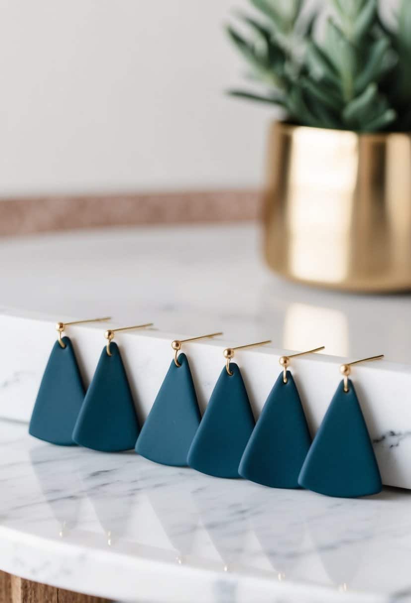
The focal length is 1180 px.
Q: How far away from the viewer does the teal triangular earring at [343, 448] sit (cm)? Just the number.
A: 32.6
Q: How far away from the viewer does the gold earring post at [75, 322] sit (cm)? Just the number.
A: 36.3
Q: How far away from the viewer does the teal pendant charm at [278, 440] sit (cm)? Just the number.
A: 33.3
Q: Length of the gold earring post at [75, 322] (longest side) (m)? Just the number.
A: 0.017
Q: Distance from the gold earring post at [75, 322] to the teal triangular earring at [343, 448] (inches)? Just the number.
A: 3.6
